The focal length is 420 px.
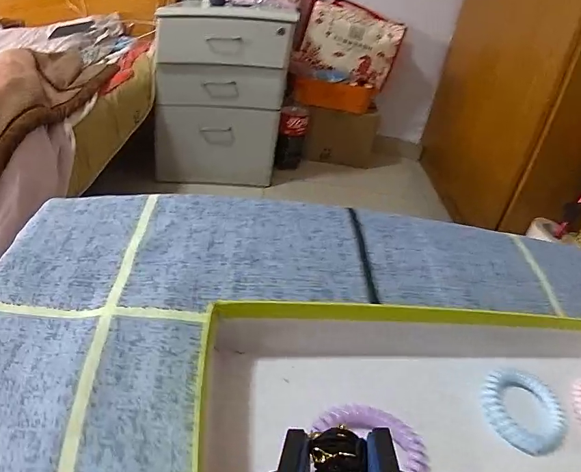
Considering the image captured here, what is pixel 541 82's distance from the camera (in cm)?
87.9

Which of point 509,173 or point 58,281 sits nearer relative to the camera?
point 58,281

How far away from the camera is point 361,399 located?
19.3 cm

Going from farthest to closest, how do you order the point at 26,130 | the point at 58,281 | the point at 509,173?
the point at 509,173
the point at 26,130
the point at 58,281

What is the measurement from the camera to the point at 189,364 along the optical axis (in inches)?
7.85

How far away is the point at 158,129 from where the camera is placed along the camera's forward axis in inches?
49.27

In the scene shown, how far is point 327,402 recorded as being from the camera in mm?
189

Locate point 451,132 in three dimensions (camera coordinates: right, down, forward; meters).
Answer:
(0.570, -0.403, 1.440)

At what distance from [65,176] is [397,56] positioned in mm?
1348

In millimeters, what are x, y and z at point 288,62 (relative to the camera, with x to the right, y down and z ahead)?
(-17, -514, 1166)

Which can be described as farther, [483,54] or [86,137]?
[483,54]

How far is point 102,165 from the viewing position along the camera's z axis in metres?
0.950

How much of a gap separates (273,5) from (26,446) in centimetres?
145.3

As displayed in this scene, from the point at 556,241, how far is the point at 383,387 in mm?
1008

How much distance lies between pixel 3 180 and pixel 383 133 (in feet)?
5.034

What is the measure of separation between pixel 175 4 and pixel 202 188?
0.654 meters

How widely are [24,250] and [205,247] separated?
13.2 centimetres

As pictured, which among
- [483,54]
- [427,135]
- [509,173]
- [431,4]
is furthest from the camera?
[427,135]

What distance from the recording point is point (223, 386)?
18.8 cm

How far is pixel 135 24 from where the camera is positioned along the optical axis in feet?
4.347

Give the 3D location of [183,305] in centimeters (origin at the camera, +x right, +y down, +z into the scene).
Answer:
(-6.1, 3.7, 23.2)

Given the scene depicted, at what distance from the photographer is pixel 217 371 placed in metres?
0.193
